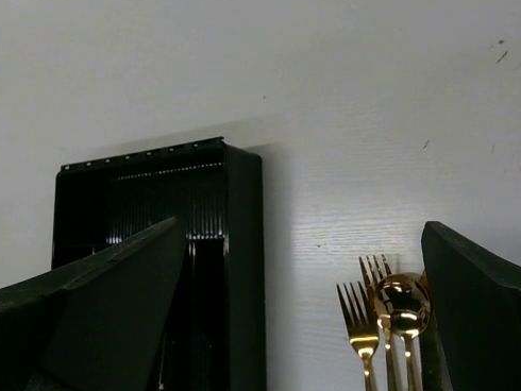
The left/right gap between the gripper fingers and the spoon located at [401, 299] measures 2.4 in right.
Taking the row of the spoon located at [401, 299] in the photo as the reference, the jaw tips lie above it.
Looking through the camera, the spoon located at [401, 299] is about 10.9 in away.
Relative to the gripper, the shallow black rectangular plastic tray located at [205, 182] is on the left.
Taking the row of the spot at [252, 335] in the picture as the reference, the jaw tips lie above it.
